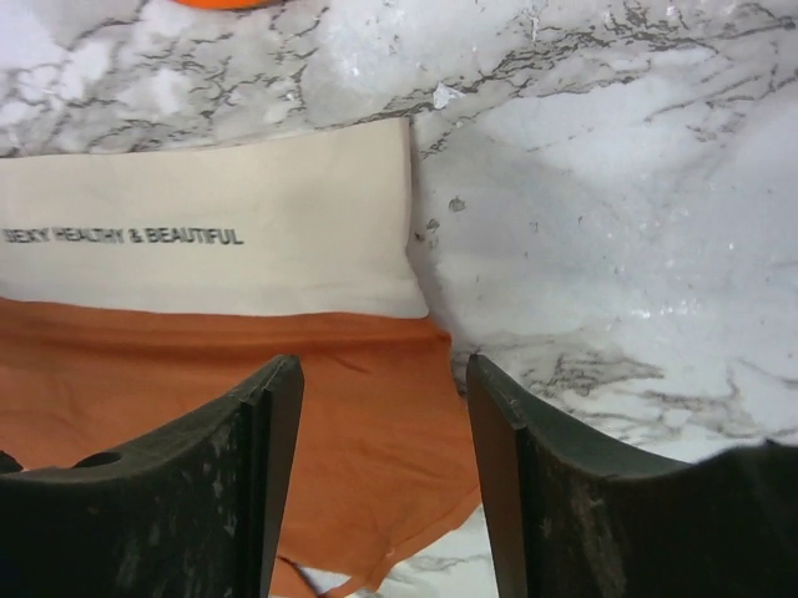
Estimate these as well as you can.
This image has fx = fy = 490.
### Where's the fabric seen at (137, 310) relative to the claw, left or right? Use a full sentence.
The lateral correction needed for the fabric seen at (137, 310) is to the left.

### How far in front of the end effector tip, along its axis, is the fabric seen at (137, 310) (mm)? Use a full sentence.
For the fingertips to be even with the fabric seen at (137, 310), the arm must advance 73mm.

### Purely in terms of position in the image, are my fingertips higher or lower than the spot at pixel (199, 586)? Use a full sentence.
In the image, the fingertips appear higher than the spot at pixel (199, 586).

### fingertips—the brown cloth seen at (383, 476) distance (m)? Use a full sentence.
The distance from the fingertips to the brown cloth seen at (383, 476) is 0.117m.

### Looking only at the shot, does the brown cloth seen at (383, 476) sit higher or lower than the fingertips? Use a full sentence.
In the shot, the brown cloth seen at (383, 476) appears lower than the fingertips.

